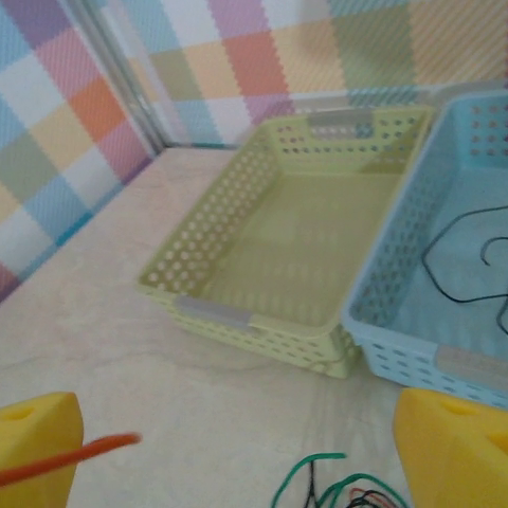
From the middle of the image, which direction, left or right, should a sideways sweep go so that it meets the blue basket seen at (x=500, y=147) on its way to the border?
right

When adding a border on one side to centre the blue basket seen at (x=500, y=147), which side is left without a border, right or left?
left

